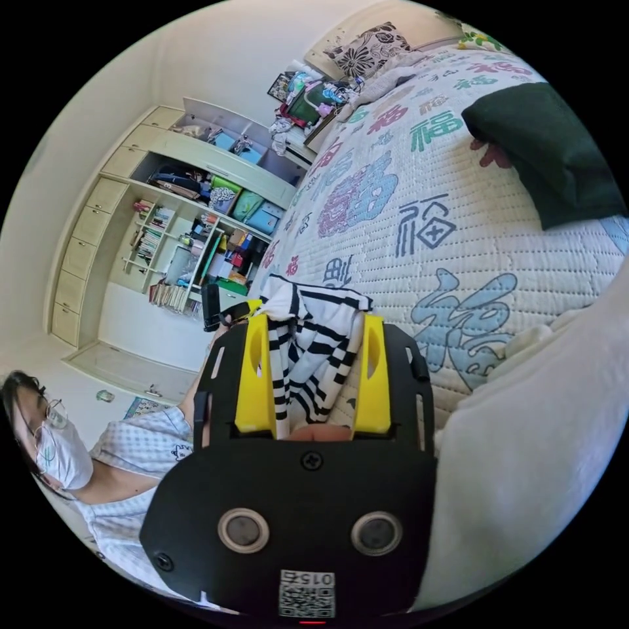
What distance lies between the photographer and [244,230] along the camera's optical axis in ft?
6.30

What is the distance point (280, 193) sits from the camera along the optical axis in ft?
6.60

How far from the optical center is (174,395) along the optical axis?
5.157ft

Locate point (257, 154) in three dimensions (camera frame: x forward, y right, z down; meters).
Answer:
(1.812, -0.744, -2.157)

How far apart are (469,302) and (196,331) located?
275.9 centimetres

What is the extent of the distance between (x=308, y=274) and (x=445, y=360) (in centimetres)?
25.6

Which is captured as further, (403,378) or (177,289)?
(177,289)

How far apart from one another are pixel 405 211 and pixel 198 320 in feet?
8.51

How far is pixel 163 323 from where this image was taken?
6.501 feet

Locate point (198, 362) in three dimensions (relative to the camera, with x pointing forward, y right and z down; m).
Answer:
(2.289, -1.642, 0.636)

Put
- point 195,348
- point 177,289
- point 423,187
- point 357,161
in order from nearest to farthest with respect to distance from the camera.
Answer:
point 423,187, point 357,161, point 177,289, point 195,348

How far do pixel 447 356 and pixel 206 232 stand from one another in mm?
2466

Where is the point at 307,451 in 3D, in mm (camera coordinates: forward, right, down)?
(47, -2, 40)

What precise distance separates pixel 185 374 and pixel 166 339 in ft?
1.76

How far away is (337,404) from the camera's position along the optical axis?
6.63 inches

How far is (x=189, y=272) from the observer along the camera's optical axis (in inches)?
70.35

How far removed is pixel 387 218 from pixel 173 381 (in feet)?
8.53

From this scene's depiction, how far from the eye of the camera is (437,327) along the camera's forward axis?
0.11m

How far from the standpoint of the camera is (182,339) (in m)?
2.15

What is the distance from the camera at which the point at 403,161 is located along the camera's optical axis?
0.18 metres

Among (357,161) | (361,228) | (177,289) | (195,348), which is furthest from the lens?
(195,348)

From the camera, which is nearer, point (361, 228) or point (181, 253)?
point (361, 228)

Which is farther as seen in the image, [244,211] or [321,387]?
[244,211]
